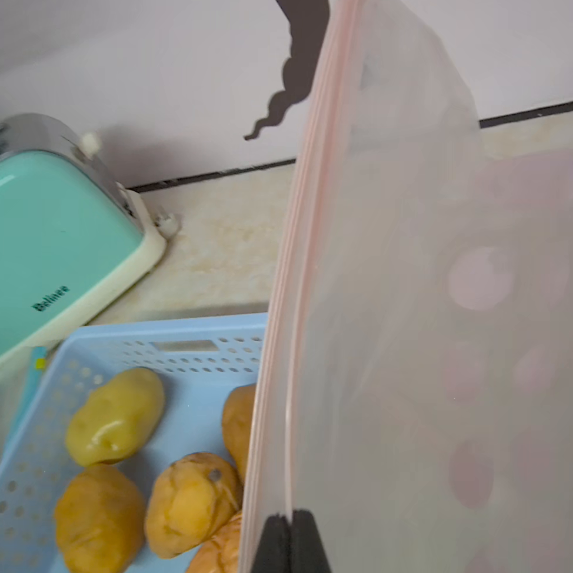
Measured from the camera, the potato at <197, 489> is 25.7 centimetres away.
In reality, the potato at <197, 489> is 5.2 centimetres wide.
The estimate for the length of the potato at <197, 489> is 7.4 centimetres.
